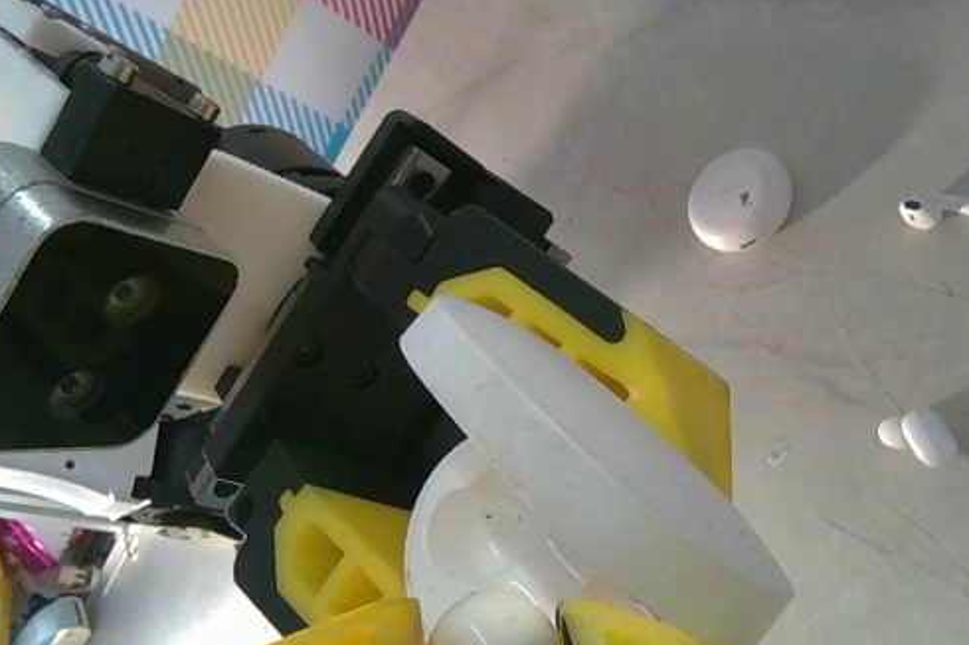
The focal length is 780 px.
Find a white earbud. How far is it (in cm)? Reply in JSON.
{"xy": [928, 438], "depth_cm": 27.5}
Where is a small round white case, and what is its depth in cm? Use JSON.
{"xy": [738, 198], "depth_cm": 35.4}
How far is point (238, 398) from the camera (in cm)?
16.1
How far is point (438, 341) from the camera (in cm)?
9.5
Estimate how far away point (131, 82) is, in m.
0.12
